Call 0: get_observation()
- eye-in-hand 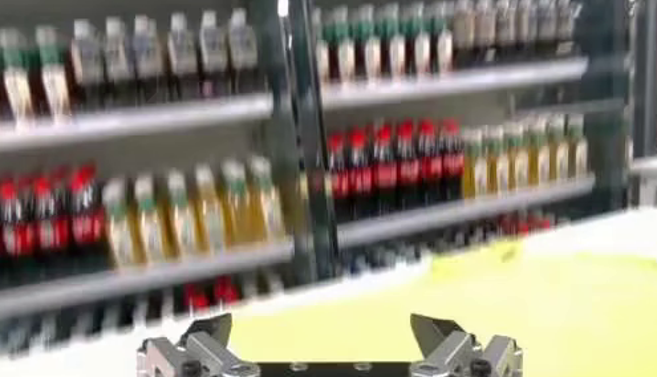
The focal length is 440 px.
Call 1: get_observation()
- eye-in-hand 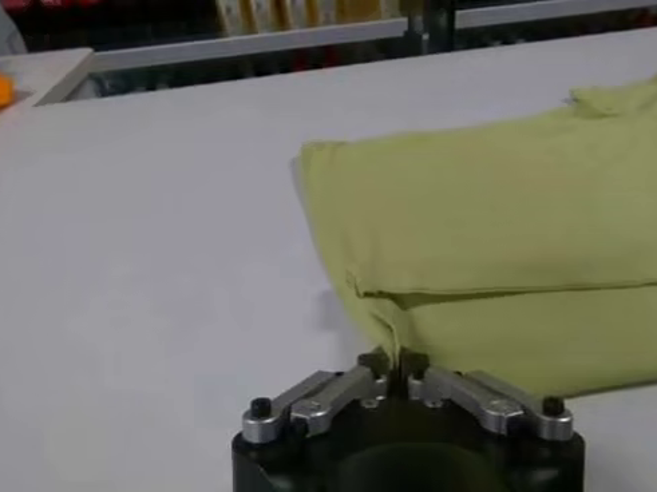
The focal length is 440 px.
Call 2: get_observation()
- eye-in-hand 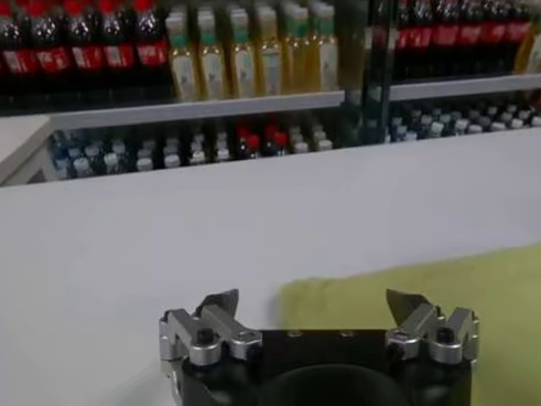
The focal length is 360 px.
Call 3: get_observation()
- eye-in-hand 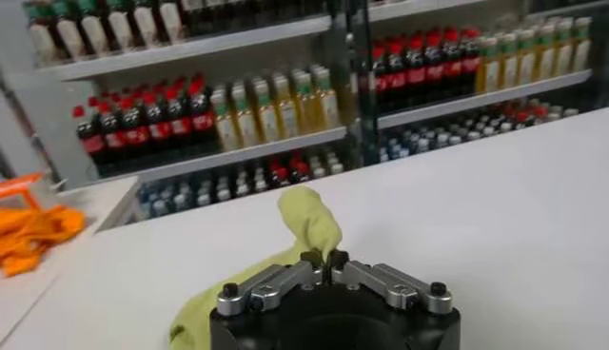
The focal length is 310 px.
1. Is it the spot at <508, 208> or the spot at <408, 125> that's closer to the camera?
spot at <508, 208>
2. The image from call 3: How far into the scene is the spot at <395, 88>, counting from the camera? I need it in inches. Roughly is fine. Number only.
44
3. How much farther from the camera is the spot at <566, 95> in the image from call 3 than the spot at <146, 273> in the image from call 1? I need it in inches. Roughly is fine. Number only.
39
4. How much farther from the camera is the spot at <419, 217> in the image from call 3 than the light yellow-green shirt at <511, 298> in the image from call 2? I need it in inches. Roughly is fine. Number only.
8
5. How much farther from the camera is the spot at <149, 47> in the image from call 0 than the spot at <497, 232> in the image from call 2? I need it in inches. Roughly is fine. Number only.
20
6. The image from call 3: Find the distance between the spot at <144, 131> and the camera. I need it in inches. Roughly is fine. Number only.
40
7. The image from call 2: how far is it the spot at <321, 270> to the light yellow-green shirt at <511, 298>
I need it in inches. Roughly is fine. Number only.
6
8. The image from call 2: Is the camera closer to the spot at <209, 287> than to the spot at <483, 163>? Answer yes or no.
yes
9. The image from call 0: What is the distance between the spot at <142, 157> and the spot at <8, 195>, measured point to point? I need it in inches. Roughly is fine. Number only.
12
